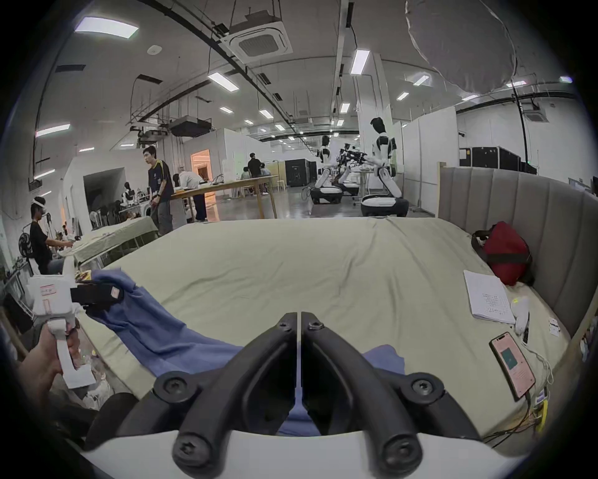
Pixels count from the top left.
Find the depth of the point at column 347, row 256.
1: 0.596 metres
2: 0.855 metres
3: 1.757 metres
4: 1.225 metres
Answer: 1
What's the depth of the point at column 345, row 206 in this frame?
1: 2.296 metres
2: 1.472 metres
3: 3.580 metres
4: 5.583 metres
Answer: 3
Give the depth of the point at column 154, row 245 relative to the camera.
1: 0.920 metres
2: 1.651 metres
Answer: 1
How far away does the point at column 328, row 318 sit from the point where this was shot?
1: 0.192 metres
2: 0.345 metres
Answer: 2
